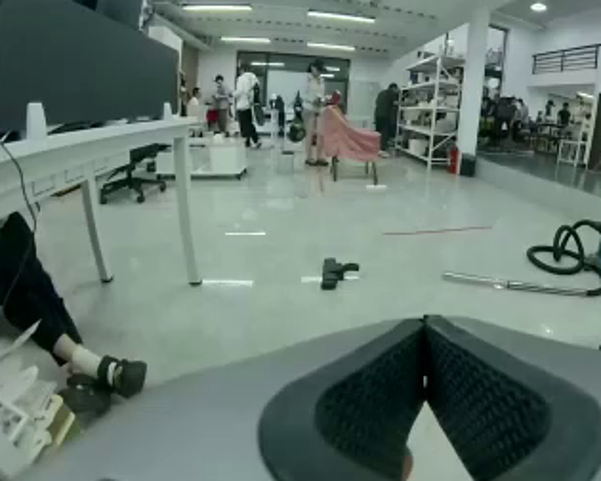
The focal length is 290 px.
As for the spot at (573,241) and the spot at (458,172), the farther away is the spot at (458,172).
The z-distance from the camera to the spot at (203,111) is 6.39 m.
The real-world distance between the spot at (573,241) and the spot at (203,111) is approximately 7.10 m.
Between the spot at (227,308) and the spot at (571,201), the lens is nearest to the spot at (227,308).
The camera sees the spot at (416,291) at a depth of 1.32 m.
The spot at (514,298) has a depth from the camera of 1.13 m.
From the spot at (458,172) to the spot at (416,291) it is 3.34 m.
